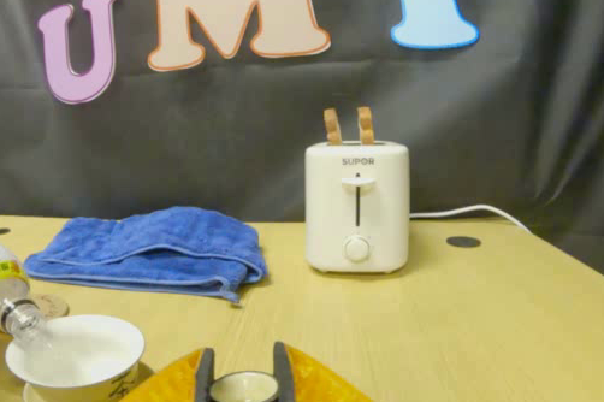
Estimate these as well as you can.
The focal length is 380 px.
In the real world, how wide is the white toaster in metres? 0.122
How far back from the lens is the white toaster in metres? 0.420
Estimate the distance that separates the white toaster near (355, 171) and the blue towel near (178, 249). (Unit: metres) 0.234
